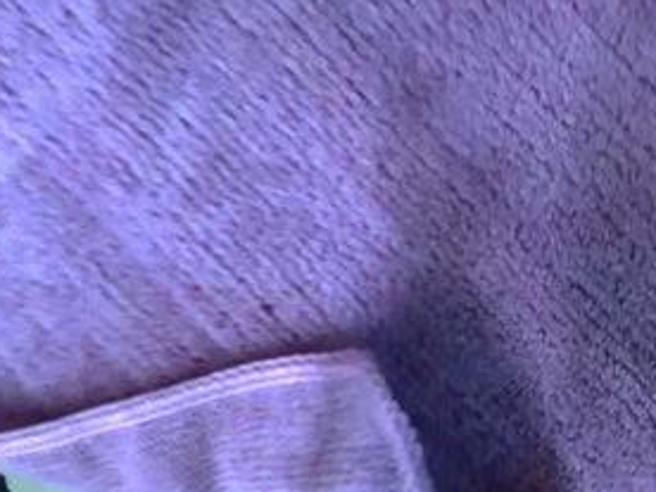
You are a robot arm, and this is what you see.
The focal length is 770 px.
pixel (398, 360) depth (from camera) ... 15.6 cm
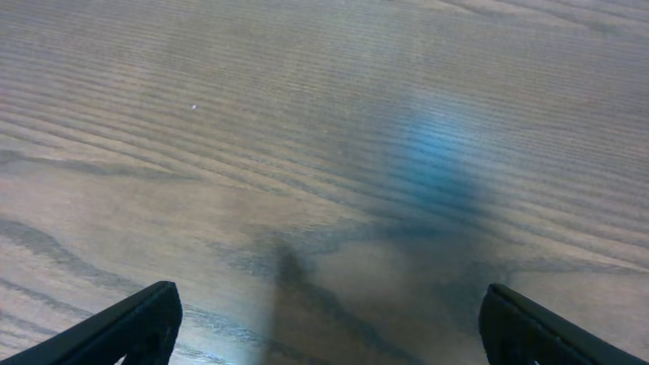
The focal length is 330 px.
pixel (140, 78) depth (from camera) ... 22.8 cm
